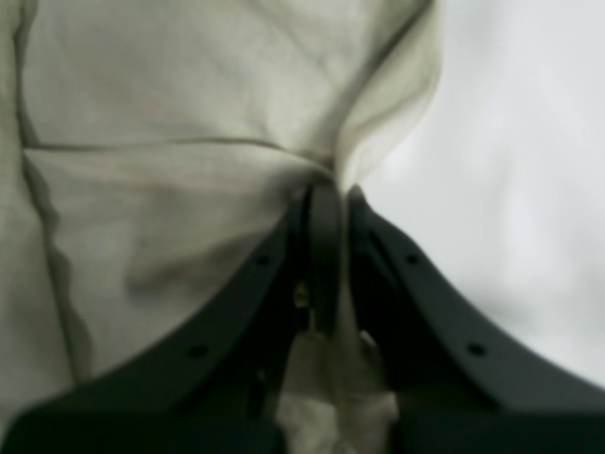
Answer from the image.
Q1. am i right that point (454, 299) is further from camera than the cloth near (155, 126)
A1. No

